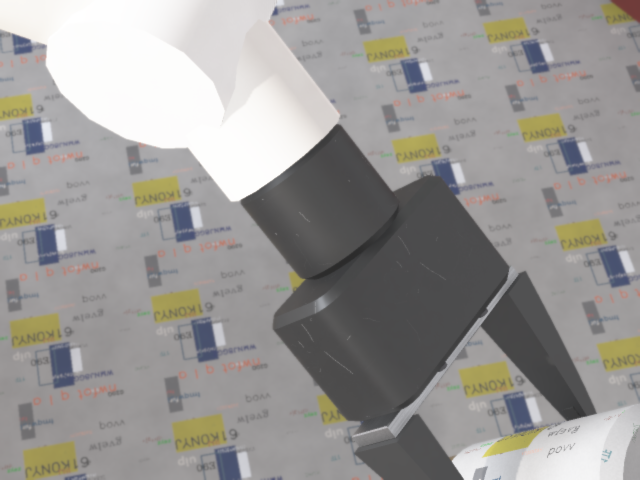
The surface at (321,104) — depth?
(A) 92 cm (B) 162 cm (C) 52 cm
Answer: C
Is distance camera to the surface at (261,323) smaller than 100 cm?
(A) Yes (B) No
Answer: B
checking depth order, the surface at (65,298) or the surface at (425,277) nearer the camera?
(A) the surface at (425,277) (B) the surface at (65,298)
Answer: A
